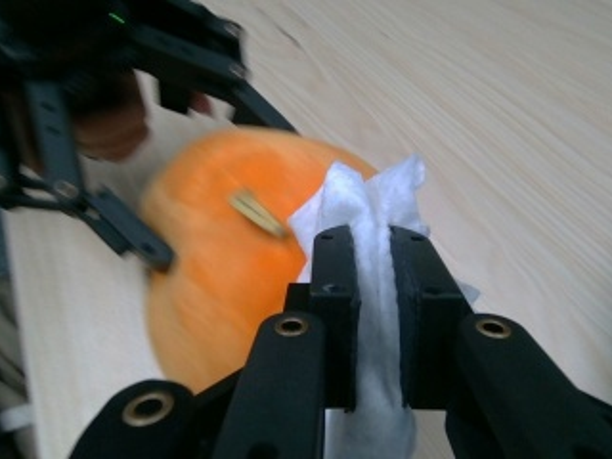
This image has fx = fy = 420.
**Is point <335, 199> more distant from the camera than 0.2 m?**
nope

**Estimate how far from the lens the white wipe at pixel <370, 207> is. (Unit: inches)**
About 4.1 in.

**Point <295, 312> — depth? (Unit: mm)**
Around 70 mm.

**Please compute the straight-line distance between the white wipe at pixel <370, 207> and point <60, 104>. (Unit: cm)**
It's about 12.9 cm.

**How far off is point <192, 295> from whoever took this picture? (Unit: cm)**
14.1 cm.

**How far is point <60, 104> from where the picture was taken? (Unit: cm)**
About 16.0 cm.

